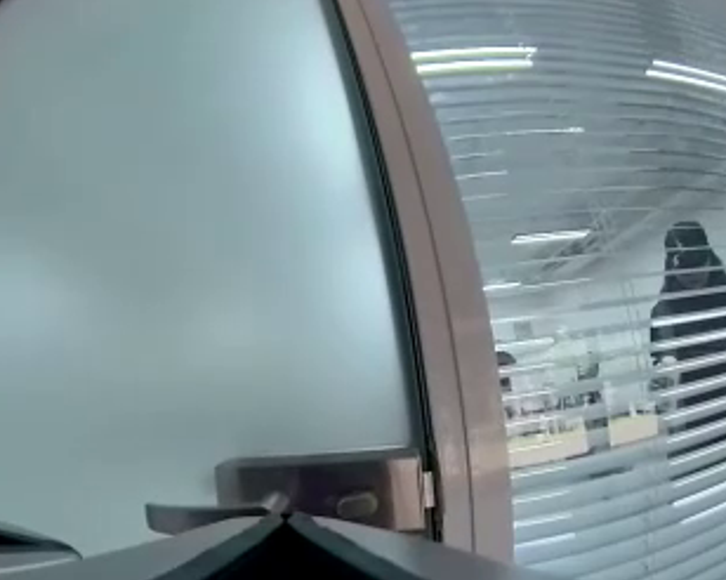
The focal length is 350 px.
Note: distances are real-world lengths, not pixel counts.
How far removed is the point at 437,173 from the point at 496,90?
133mm

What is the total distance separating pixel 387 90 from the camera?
0.336m

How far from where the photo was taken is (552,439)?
0.262m

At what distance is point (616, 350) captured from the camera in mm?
282

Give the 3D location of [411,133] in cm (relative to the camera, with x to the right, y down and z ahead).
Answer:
(4.7, -14.3, 32.1)

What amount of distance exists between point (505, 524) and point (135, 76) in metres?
0.651

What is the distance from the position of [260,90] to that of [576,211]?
0.346m

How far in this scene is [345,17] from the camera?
364 millimetres

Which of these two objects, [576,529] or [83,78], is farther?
[83,78]

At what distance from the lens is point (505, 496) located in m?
0.238

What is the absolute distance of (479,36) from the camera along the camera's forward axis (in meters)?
0.369

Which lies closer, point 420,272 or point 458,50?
point 420,272

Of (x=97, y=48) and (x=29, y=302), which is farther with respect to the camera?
(x=97, y=48)

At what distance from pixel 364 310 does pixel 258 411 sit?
0.127m

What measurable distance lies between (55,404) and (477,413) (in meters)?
0.413

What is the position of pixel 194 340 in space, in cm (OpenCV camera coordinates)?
(-15.4, 4.5, 29.9)

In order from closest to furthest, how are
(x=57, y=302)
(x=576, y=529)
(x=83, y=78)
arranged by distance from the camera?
(x=576, y=529), (x=57, y=302), (x=83, y=78)

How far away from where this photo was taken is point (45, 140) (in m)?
0.377

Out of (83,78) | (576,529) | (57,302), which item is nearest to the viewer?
(576,529)

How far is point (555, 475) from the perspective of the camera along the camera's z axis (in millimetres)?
255

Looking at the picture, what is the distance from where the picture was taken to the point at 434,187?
0.306 meters

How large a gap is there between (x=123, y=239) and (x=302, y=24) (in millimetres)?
347

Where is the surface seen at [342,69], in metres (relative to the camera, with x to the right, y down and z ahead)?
(-0.015, -0.250, 0.378)
